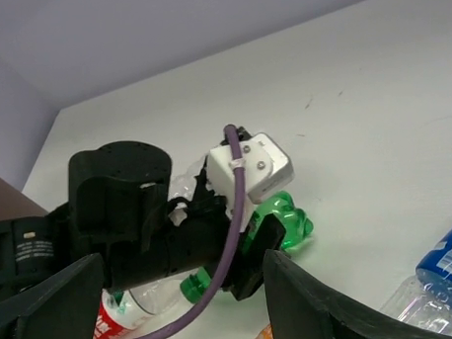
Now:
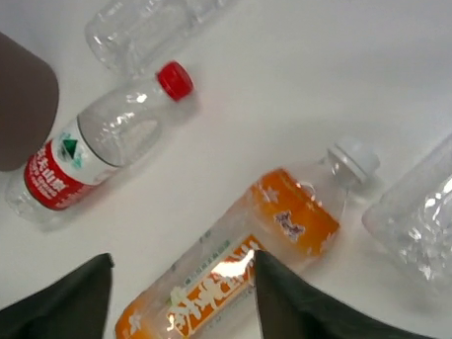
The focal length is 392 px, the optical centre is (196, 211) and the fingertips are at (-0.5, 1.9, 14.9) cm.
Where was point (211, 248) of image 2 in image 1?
out of view
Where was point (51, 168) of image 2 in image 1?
[100, 314]
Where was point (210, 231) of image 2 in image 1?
out of view
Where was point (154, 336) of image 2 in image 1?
out of view
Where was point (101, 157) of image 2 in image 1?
[140, 306]
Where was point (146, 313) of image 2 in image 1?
out of view
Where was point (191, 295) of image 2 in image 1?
out of view
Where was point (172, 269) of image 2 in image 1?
out of view
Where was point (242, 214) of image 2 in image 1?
out of view
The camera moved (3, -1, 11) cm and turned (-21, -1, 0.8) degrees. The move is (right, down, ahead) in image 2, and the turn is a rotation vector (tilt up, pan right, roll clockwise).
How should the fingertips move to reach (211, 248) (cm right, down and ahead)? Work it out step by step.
Match in image 1: out of view, so can't triangulate
Depth by eye: about 26.0 cm
Right of the camera = (x - centre x) * depth / focal length = (211 - 196) * 26.0 / 392 = 1.0 cm
Down from the camera = (y - centre y) * depth / focal length = (248 - 211) * 26.0 / 392 = 2.5 cm
From the fingertips = (right, down, depth) - fingertips = (1.0, 2.5, 26.0) - (-0.5, 1.9, 14.9) = (1.5, 0.6, 11.1) cm
Between the fingers? no
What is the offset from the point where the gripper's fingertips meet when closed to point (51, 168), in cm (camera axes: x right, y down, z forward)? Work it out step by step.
Match in image 1: (100, 314)
Lens distortion: small
Corrected for the turn = (100, 314) rotated by (21, 1, -0.8) degrees = (110, 169)
Disparity in x = 110 - 51 = 59 px
Pixels from centre = 110 - 196 = -86 px
Depth = (focal length * move right - pixels from centre * move ahead) / disparity = (392 * 3 - (-86) * 11) / 59 = (1176 - (-946)) / 59 = 2122 / 59 = 36.0 cm
Right of the camera = (x - centre x) * depth / focal length = (51 - 196) * 36.0 / 392 = -13.3 cm
Down from the camera = (y - centre y) * depth / focal length = (168 - 211) * 36.0 / 392 = -3.9 cm
From the fingertips = (right, down, depth) - fingertips = (-13.3, -3.9, 36.0) - (-0.5, 1.9, 14.9) = (-12.8, -5.8, 21.1) cm
Between the fingers? no
